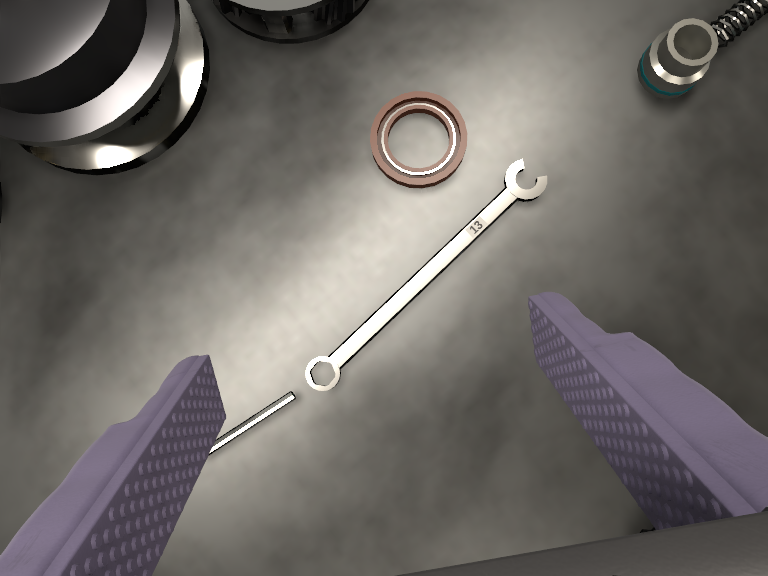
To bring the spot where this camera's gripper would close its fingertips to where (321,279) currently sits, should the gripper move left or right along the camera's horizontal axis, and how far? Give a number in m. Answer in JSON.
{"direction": "left", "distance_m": 0.035}

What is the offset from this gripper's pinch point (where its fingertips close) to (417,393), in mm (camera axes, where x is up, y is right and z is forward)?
(-40, 23, 161)

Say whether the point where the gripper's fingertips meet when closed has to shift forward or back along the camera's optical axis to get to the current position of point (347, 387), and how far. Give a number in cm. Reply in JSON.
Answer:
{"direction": "forward", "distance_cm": 16.3}

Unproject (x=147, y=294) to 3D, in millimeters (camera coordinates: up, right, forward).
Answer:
(-4, -147, 381)

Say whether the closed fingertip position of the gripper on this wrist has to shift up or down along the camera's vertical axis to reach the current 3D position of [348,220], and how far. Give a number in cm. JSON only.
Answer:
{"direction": "up", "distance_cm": 6.5}

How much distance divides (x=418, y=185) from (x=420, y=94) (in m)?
0.06

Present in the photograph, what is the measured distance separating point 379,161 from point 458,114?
57mm

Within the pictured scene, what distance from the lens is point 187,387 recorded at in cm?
17.9

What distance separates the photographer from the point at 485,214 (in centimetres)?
37.4

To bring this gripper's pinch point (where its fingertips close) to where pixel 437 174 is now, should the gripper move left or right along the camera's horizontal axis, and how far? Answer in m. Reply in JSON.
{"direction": "right", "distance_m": 0.036}

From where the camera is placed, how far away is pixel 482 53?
39.1 centimetres

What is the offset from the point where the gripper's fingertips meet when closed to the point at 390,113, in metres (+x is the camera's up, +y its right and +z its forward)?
(0.133, 0.007, 0.179)

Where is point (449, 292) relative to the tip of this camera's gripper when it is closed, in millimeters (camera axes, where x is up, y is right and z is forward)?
(21, 43, 167)

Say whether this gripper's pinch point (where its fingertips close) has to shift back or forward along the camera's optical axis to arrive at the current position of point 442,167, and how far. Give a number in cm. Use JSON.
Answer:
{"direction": "forward", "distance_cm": 17.3}

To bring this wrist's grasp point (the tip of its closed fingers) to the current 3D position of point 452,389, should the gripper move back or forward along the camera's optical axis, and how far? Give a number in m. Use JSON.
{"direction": "forward", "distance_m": 0.160}

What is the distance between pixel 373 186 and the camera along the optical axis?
0.38 m

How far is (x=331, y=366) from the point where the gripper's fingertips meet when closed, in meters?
0.17

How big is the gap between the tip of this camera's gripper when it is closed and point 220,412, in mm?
54

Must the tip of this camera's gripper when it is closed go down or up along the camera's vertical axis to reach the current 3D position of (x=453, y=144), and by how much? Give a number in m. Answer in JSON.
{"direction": "up", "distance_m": 0.112}

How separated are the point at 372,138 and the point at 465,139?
0.06 meters
